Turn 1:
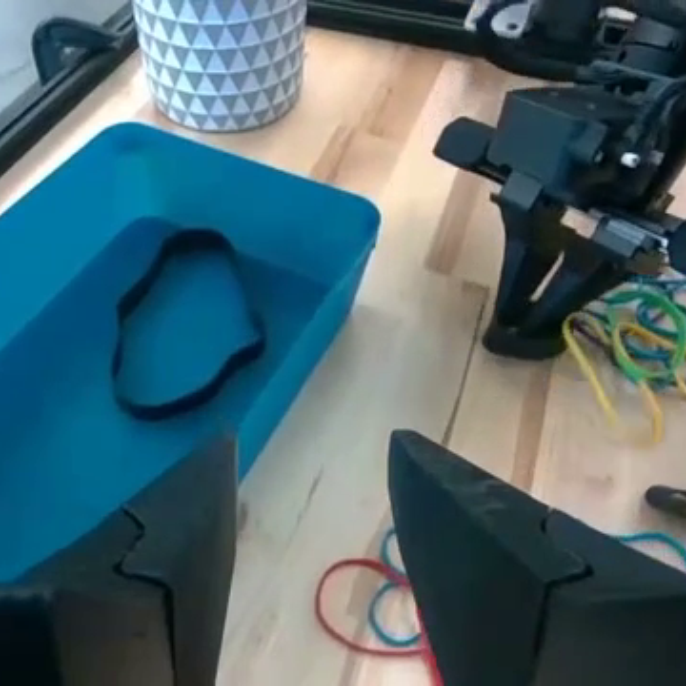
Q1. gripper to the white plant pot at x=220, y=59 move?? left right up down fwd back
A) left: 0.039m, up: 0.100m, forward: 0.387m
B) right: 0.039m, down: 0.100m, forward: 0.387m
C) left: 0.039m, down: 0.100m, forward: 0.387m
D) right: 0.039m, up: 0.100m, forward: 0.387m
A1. A

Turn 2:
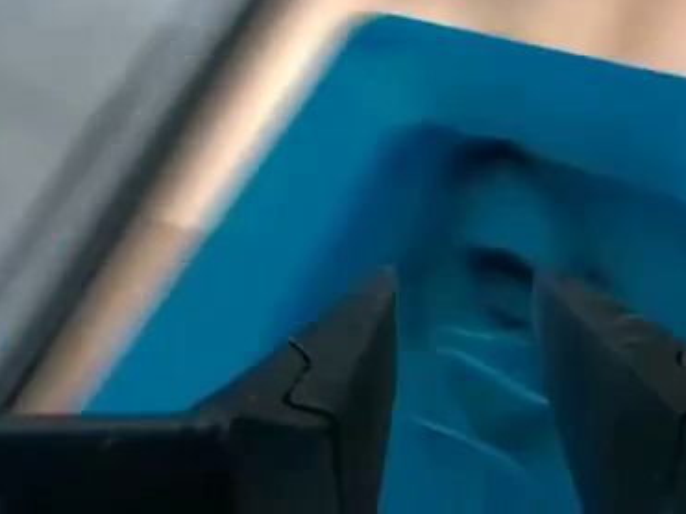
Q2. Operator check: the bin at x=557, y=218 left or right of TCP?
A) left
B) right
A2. B

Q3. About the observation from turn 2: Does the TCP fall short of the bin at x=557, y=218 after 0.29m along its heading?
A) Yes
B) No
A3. B

